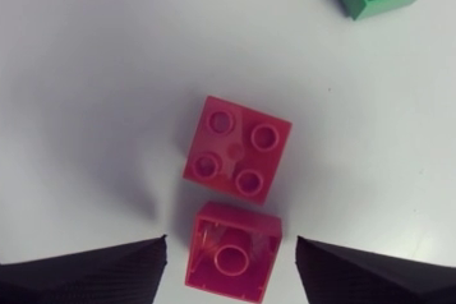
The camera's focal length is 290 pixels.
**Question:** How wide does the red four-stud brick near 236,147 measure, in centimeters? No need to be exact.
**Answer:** I'd put it at 3 cm.

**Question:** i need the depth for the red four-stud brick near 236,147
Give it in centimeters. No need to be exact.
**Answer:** Roughly 10 cm.

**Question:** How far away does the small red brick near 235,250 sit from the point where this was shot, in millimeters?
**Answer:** Looks like 110 mm.

